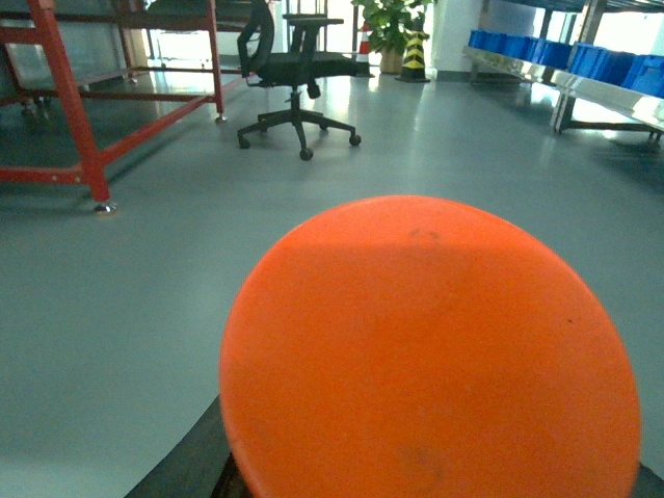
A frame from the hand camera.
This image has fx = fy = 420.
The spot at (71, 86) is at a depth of 52 in.
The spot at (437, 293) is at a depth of 3 in.
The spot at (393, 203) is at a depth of 3 in.
